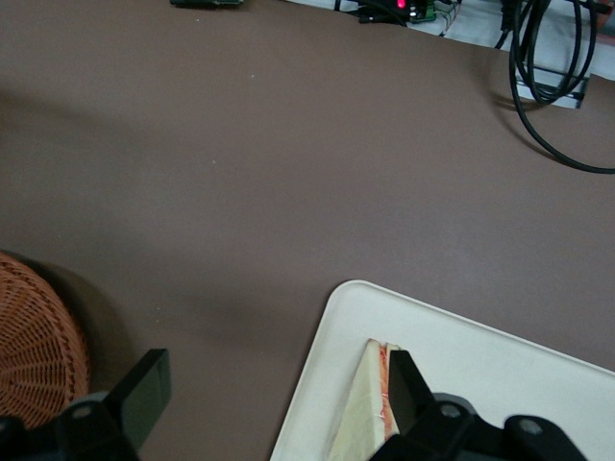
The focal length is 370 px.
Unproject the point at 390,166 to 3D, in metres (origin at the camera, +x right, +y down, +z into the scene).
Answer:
(0.092, -0.079, 0.428)

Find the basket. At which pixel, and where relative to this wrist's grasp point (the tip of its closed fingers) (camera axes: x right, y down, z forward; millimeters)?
(38, 337), offset (-295, 63, 256)

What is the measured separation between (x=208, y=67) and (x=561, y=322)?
0.50 m

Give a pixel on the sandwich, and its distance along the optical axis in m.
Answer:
(361, 418), 0.380 m

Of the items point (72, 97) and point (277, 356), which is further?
point (72, 97)

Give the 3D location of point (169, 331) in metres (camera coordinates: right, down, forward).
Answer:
(-0.162, 0.111, 0.428)

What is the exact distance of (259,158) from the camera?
43.8 centimetres

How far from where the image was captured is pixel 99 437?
0.09 m

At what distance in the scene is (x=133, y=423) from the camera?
4.60 inches

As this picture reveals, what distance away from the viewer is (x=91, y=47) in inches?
18.21

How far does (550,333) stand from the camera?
403 millimetres

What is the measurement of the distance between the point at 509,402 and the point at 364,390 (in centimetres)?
16.0

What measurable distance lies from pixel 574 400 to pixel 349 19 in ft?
1.63

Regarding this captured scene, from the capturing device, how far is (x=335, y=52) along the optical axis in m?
0.44

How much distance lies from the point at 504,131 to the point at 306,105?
0.23 m

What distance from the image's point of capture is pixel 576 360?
1.303 feet

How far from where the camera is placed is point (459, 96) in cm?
42.9

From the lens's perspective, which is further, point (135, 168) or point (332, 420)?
point (135, 168)

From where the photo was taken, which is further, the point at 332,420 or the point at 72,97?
the point at 72,97

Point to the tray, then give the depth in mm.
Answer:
[480,355], 404 mm
